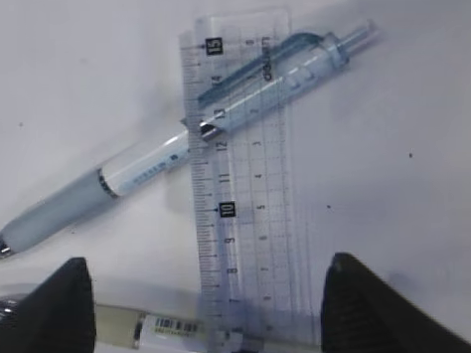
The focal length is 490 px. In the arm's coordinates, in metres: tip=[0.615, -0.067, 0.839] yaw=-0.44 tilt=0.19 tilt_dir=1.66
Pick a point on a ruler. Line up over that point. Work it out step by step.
Ruler: at (241, 178)
Going straight down, the gripper lands at: (214, 208)
Gap right in the image ≈ 0.008 m
Gap up in the image ≈ 0.011 m
Image right, in the arm's axes = (cos(yaw), sin(yaw)) = (cos(-0.44), sin(-0.44)) = (0.905, -0.426)
Image up, in the arm's axes = (-sin(yaw), cos(yaw)) = (0.426, 0.905)
Move = gap right · image right + gap up · image up = 0.008 · (0.905, -0.426) + 0.011 · (0.426, 0.905) = (0.012, 0.007) m
Target = tip + move = (0.615, -0.067) + (0.012, 0.007) = (0.627, -0.060) m
Length of the move = √(0.012² + 0.007²) = 0.014 m
Lined up to begin with (within 0.02 m)? 0.014 < 0.02, so yes
